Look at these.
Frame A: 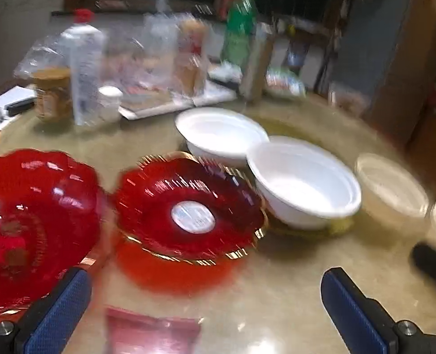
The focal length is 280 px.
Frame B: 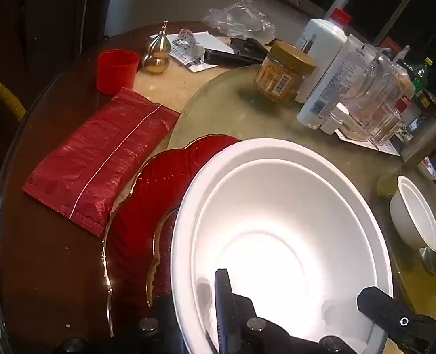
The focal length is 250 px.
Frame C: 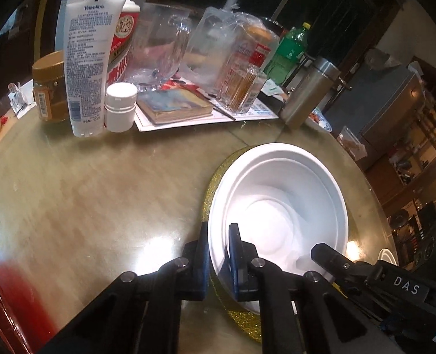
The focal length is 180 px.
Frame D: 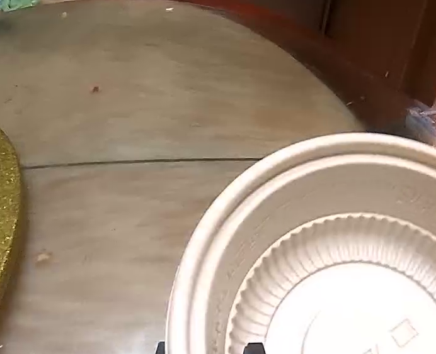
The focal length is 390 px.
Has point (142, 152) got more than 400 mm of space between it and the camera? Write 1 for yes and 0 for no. 0
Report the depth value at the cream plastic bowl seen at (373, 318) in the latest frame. Looks like 135 mm.
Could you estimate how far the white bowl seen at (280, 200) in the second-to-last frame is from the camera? 160 mm or so.
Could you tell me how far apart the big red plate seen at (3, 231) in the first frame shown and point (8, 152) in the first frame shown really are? I get 212 mm.
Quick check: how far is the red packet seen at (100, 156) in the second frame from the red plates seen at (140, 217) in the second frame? roughly 108 mm
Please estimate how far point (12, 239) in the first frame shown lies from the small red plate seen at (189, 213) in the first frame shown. Roughly 190 mm.
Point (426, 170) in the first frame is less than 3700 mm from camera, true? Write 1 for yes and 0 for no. 1
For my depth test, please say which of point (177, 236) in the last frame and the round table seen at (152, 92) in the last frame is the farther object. Looks like the round table seen at (152, 92) in the last frame.
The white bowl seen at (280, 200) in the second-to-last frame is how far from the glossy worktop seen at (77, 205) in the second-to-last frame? That's roughly 203 mm.
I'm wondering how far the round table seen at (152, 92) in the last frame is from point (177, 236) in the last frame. 168 mm or so.
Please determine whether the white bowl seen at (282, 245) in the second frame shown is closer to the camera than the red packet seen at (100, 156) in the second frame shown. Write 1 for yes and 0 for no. 1
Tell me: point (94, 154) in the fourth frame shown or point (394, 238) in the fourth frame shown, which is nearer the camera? That's point (394, 238) in the fourth frame shown.
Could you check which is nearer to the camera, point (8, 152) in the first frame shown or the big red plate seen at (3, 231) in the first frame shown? the big red plate seen at (3, 231) in the first frame shown
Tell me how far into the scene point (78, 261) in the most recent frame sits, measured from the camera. About 207 mm.
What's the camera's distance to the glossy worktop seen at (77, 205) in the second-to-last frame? About 139 mm.
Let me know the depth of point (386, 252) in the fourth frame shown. Somewhere near 147 mm.
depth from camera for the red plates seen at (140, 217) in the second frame It's about 123 mm away.
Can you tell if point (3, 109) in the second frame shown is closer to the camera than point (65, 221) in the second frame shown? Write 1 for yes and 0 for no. 0
